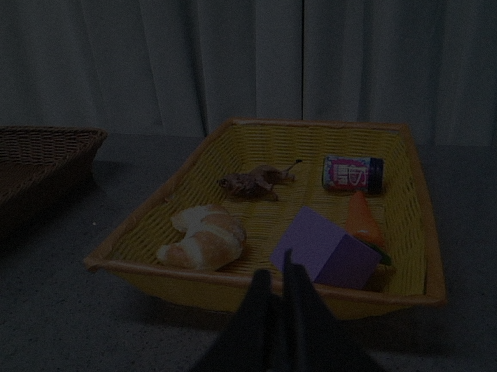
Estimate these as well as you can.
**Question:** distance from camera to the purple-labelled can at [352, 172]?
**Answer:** 55.2 cm.

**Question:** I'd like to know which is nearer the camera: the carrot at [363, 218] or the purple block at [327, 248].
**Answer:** The purple block.

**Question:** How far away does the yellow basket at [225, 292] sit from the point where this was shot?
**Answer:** 34.2 cm.

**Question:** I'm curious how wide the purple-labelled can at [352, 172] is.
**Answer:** 4.4 cm.

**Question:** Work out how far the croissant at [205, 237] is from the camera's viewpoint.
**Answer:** 40.7 cm.

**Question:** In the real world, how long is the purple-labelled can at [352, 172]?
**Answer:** 7.7 cm.

